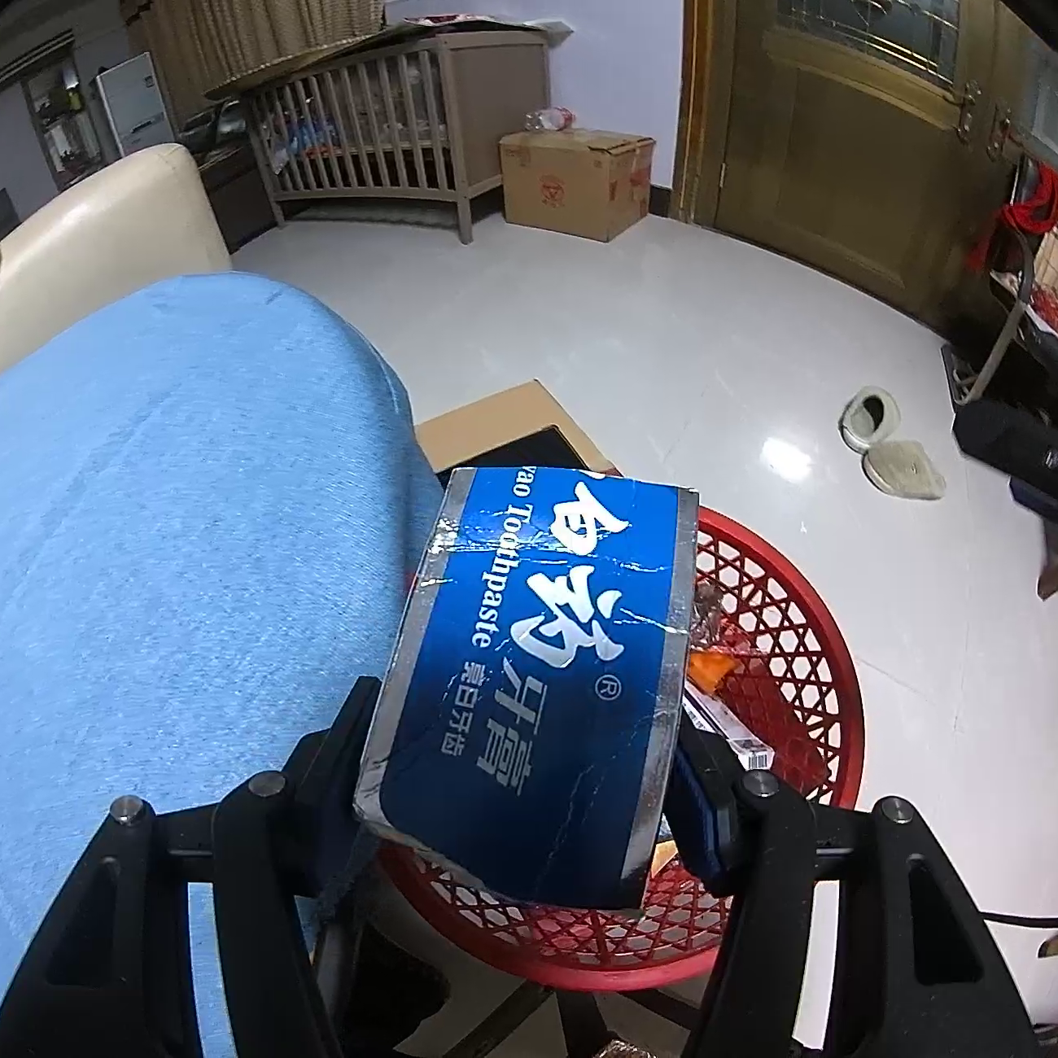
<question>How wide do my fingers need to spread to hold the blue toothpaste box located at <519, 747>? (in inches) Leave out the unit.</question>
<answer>2</answer>
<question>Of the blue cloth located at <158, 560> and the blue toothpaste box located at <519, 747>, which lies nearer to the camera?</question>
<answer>blue toothpaste box</answer>
